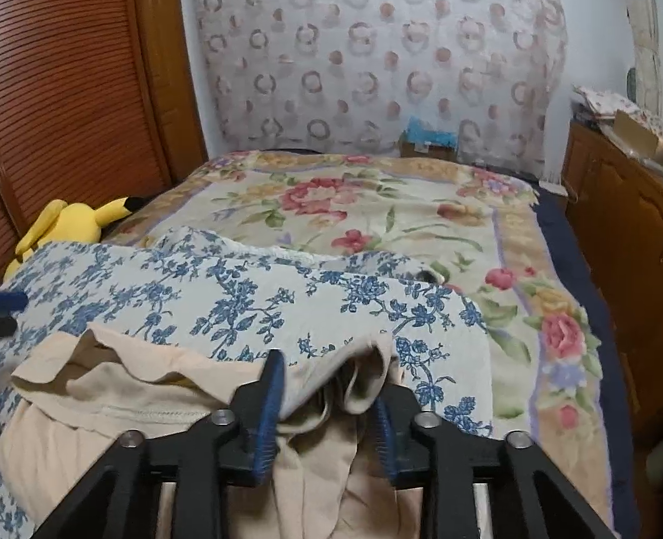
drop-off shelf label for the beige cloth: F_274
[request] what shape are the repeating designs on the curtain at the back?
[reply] rings and round dots
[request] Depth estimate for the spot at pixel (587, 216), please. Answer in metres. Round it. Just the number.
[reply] 1.21
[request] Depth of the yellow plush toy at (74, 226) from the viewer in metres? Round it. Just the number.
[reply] 0.64
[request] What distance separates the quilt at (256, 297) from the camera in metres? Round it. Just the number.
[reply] 0.25
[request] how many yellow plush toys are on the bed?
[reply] just one
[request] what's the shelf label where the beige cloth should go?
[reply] the beige cloth should go to shelf F_274.
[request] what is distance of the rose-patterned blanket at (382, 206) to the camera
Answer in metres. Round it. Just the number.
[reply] 0.92
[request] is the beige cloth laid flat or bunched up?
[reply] bunched up
